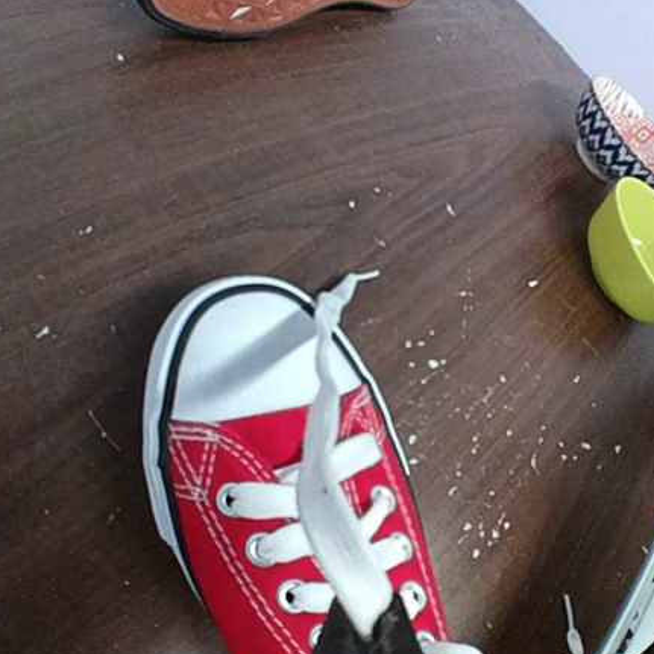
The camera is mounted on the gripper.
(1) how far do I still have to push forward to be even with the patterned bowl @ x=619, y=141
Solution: Approximately 31.7 centimetres.
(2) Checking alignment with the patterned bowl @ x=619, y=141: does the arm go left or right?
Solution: It's right for the patterned bowl @ x=619, y=141.
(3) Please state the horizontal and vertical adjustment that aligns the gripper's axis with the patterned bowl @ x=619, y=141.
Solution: It's 19.7 centimetres right and 9.4 centimetres up in the gripper's frame.
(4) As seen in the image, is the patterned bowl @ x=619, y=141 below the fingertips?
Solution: No.
